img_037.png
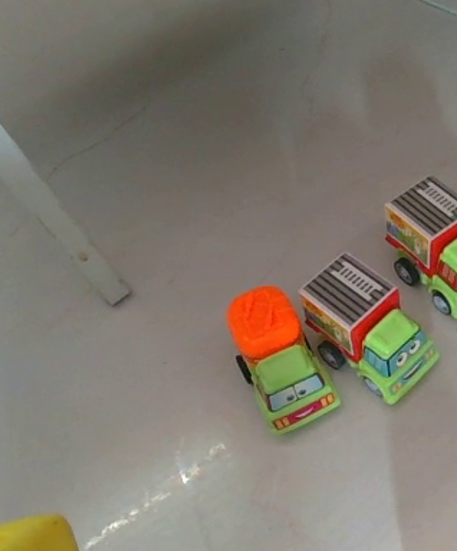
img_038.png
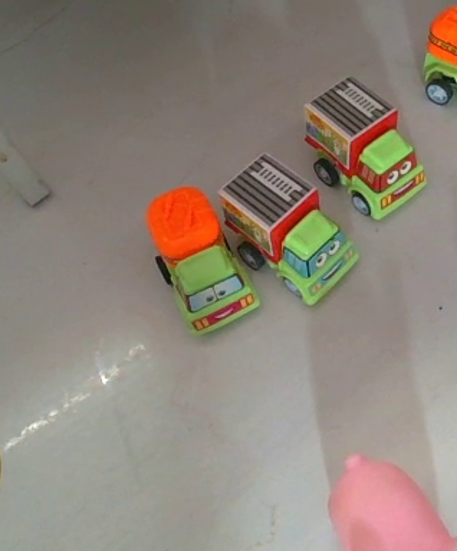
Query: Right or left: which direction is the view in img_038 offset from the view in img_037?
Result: right
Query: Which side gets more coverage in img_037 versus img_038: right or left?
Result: left
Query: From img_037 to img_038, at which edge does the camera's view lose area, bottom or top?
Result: top
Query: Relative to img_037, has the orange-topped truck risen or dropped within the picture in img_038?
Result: risen
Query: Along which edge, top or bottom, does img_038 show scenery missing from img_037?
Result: bottom
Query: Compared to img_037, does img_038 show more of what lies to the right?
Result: yes
